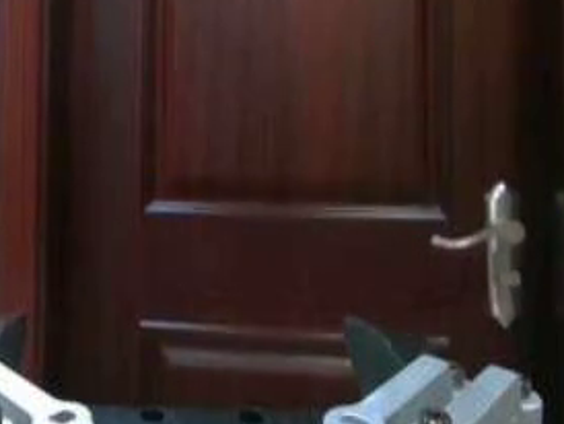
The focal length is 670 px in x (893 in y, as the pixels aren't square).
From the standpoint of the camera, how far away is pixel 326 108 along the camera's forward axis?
100.3 cm

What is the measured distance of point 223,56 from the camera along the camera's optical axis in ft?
3.270

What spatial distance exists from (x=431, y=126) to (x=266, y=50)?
0.247 m

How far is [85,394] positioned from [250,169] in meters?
0.358

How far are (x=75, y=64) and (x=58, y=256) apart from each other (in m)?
0.223

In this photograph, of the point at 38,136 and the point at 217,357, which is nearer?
the point at 38,136

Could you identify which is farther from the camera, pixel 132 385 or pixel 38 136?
pixel 132 385

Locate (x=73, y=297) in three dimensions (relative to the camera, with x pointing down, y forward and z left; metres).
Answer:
(0.100, 1.003, 0.322)

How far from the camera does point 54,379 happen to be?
962mm

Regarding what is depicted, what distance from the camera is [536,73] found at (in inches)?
38.91

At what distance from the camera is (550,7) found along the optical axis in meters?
0.963

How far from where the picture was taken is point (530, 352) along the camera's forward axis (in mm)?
1003

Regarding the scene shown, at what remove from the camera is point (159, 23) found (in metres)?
0.992

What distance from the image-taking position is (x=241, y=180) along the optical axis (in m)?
1.004

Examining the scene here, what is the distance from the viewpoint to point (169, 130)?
3.277 feet

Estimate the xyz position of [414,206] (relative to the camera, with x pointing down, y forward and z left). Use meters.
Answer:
(-0.008, 1.009, -0.181)

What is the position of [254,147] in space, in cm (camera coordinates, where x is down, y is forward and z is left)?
(-7.2, 100.3, 4.5)

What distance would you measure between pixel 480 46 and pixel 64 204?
62.5 centimetres

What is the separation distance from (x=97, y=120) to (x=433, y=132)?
1.613 feet

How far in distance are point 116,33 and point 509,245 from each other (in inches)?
23.71
